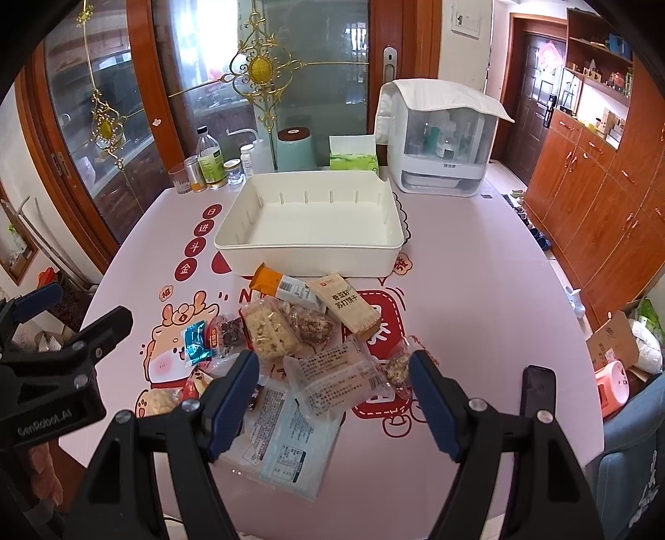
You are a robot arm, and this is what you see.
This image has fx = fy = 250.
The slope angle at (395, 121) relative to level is 89°.
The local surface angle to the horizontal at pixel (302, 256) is 85°.
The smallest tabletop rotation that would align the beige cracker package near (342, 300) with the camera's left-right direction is 51°.
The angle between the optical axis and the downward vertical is 41°.
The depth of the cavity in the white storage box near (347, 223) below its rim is 3.3 inches.
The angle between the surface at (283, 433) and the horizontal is 21°.
